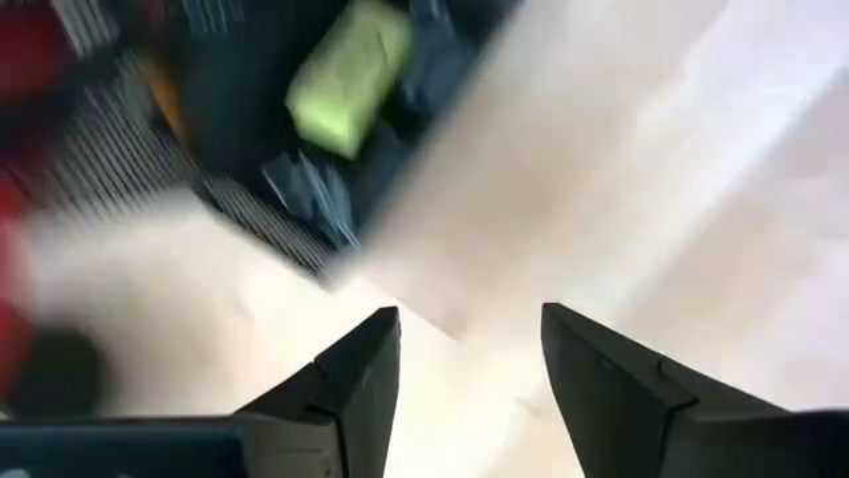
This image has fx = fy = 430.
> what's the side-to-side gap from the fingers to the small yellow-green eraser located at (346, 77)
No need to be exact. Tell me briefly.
Approximately 4 cm left.
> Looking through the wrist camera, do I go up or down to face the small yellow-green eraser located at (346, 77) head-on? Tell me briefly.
That's a move up.
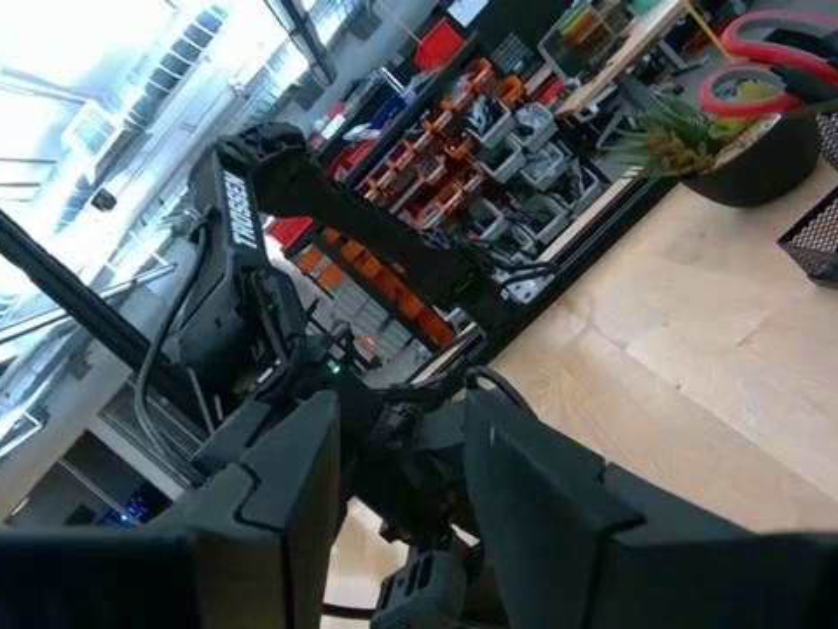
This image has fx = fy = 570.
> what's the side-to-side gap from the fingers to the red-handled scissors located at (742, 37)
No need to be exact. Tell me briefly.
Approximately 25 cm right.
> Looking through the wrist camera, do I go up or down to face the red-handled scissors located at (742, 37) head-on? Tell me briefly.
That's a move up.
